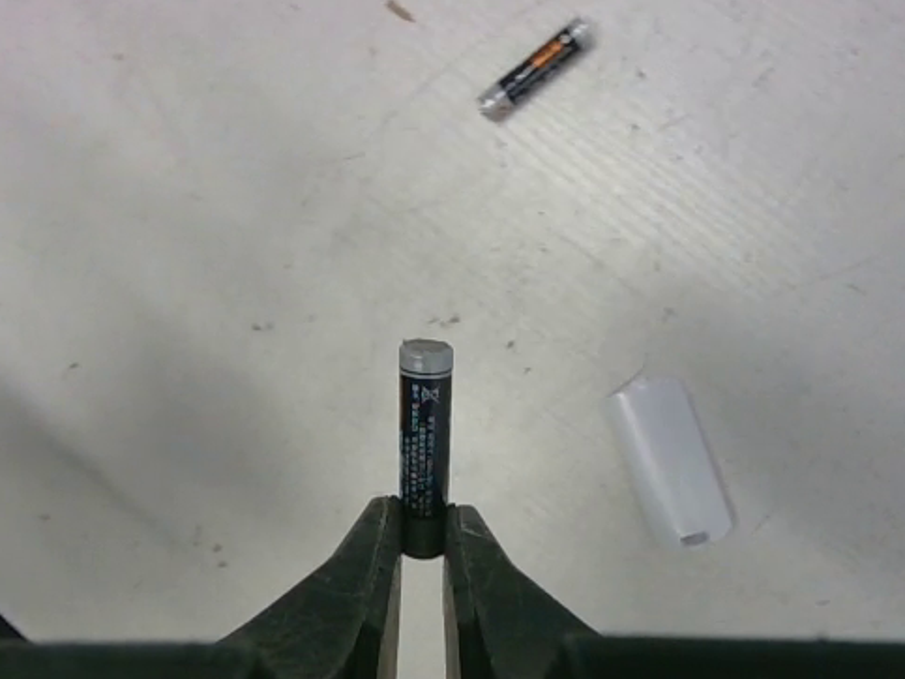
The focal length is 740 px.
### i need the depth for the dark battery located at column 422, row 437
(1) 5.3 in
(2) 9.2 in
(1) 5.3 in

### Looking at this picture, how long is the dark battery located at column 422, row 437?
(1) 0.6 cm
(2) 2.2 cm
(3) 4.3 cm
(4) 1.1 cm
(3) 4.3 cm

